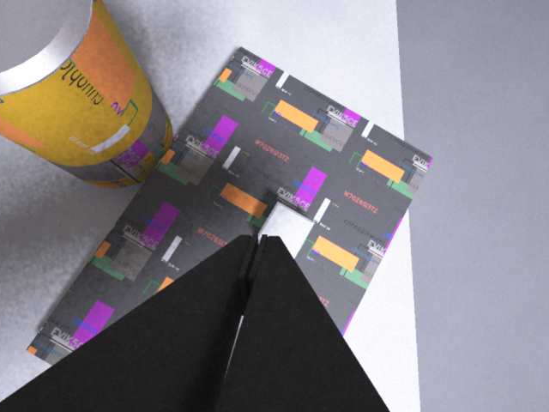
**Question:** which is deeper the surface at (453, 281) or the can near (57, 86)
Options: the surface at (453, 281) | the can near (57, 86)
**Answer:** the surface at (453, 281)

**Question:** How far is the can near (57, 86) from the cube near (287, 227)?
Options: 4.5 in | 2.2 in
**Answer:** 4.5 in

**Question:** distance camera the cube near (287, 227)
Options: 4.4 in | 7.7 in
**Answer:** 7.7 in

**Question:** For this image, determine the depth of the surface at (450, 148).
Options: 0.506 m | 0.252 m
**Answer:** 0.252 m

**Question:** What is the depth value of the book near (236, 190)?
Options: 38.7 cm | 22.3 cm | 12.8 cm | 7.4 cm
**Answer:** 22.3 cm

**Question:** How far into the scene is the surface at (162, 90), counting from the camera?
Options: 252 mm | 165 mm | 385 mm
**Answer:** 252 mm

